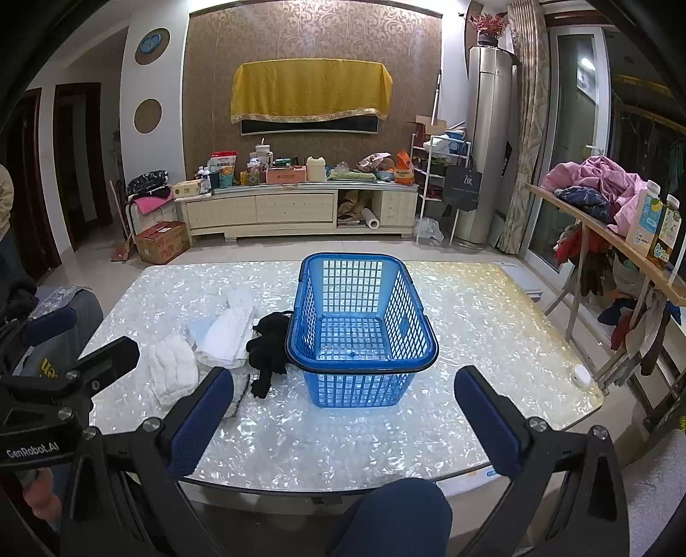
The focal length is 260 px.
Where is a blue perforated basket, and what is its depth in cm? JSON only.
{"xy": [360, 333], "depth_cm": 50.9}
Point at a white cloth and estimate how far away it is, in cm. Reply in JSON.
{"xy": [172, 364], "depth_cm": 39.2}
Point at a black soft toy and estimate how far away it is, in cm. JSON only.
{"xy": [265, 351], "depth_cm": 40.0}
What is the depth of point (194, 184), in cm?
150.6
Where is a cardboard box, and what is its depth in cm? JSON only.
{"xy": [165, 240], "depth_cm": 150.3}
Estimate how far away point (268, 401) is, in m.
0.374
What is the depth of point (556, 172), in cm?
60.2
